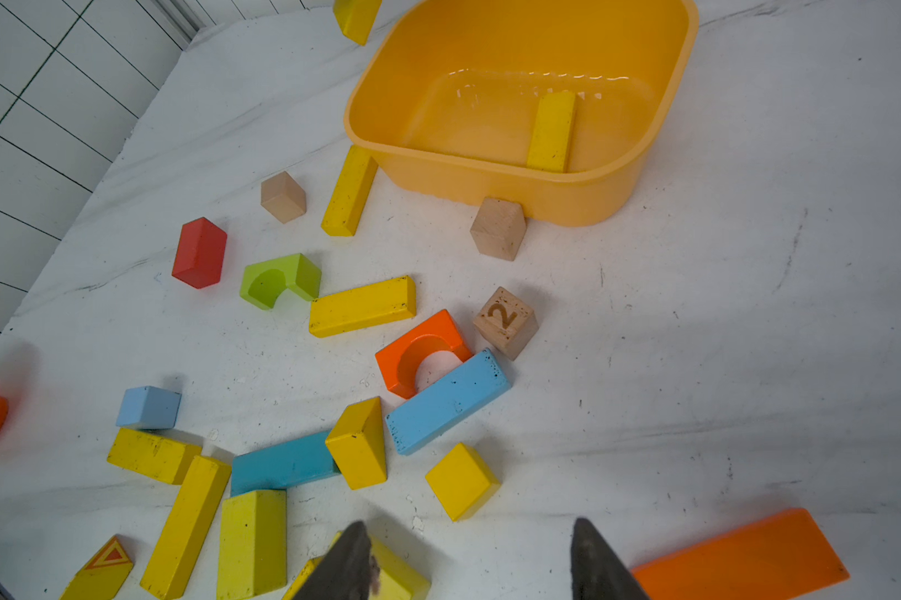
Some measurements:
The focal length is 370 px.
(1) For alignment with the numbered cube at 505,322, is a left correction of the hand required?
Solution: No
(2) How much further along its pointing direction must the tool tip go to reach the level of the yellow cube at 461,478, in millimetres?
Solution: 94
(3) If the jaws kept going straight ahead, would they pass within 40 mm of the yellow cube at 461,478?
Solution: No
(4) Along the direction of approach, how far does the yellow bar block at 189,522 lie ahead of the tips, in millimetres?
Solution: 125
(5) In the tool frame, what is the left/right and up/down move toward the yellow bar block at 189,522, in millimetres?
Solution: left: 210, down: 158
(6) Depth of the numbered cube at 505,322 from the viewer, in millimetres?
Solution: 241
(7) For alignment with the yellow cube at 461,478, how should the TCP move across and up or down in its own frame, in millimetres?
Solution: left: 4, down: 81
